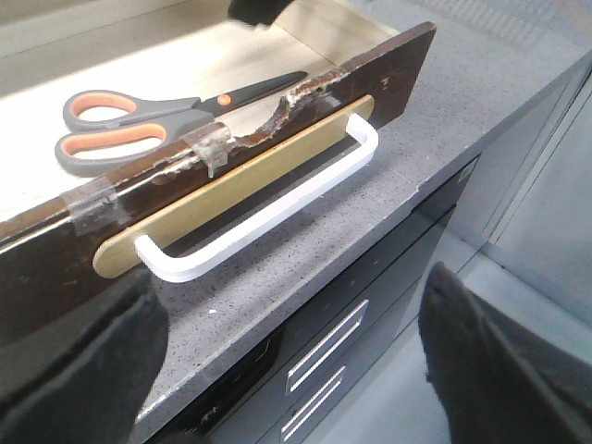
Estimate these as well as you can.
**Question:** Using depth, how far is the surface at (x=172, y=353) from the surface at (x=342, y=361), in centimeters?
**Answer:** The vector from the surface at (x=172, y=353) to the surface at (x=342, y=361) has a length of 49.7cm.

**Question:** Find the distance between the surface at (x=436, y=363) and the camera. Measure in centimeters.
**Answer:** Measured from the camera, the surface at (x=436, y=363) is 10.2cm away.

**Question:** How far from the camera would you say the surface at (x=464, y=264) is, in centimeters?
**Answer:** The surface at (x=464, y=264) has a depth from the camera of 125.9cm.

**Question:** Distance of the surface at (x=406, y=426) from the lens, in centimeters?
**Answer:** Measured from the camera, the surface at (x=406, y=426) is 106.3cm away.

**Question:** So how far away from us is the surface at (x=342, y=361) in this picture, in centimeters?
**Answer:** Along the camera's viewing axis, the surface at (x=342, y=361) is 77.6cm out.

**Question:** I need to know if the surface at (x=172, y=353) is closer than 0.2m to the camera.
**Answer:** no

